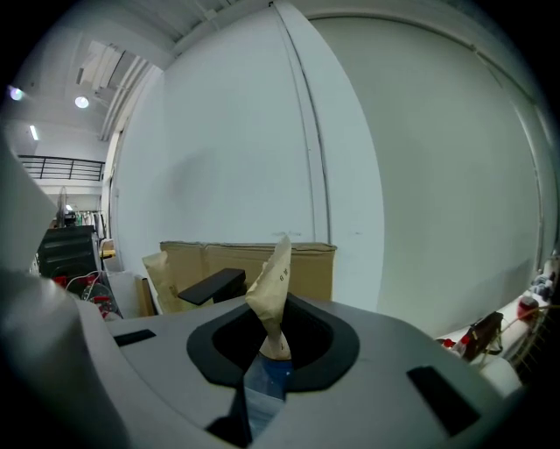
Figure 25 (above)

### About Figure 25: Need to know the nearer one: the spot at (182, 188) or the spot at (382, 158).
spot at (382, 158)

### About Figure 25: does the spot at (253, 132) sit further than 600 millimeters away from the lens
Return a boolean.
false

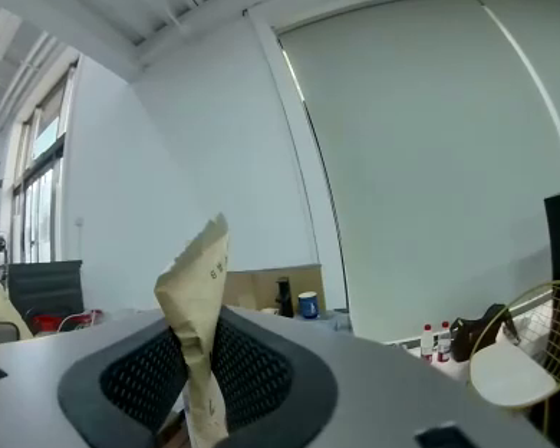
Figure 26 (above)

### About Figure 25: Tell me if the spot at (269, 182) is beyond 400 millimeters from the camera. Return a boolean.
false

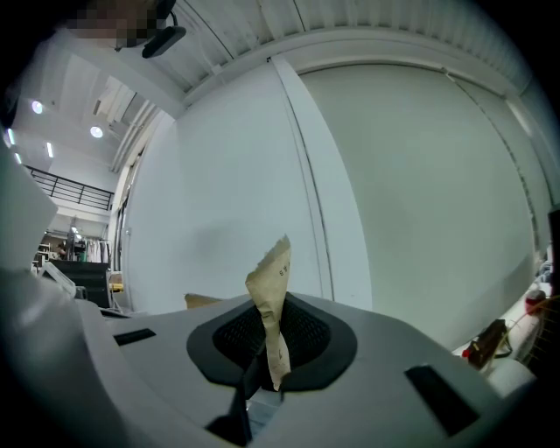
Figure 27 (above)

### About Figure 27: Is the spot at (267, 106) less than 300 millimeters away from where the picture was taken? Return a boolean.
false

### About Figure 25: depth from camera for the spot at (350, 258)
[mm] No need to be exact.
203

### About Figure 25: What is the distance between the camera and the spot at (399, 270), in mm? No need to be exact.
185

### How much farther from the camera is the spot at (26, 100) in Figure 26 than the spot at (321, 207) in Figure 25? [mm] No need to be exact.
1926

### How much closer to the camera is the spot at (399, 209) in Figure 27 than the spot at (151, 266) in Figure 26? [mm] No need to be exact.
897

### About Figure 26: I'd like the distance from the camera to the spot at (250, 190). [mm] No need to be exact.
1124

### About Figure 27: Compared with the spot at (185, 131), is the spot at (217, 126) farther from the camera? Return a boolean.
false

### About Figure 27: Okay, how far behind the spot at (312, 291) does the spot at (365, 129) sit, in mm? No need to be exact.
100

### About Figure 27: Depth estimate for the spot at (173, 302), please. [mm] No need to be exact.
522

